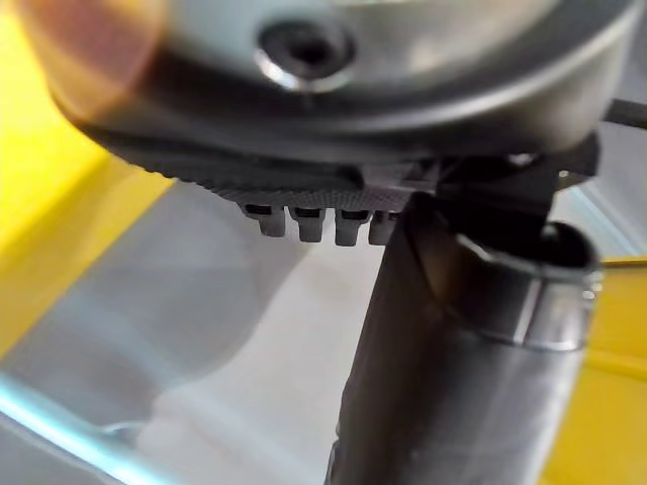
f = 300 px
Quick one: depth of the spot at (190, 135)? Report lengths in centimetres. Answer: The spot at (190, 135) sits 5.1cm from the camera.
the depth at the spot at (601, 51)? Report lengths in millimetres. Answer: Along the camera's viewing axis, the spot at (601, 51) is 41mm out.
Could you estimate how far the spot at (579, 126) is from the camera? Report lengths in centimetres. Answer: The spot at (579, 126) sits 5.0cm from the camera.
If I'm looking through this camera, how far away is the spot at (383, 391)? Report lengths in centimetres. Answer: Looking through the camera, the spot at (383, 391) is about 6.1cm away.
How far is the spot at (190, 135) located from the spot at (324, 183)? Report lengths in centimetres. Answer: The spot at (324, 183) lies at a distance from the spot at (190, 135) of about 2.6cm.
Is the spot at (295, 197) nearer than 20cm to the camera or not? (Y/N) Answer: Y
